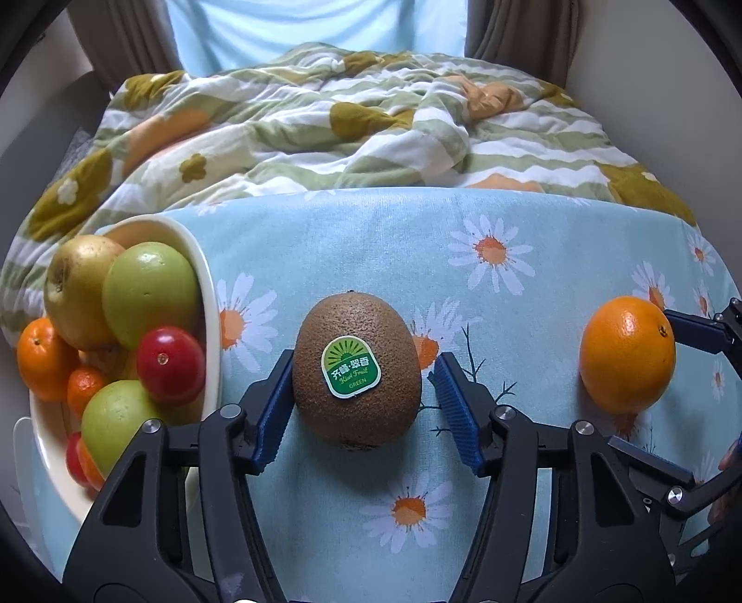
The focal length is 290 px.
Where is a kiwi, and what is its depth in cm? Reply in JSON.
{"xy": [367, 420], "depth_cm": 8.6}
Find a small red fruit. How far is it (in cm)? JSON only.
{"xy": [171, 363], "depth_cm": 7.7}
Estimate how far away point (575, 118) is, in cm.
53.4
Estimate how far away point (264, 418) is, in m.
0.074
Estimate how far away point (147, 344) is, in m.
0.077
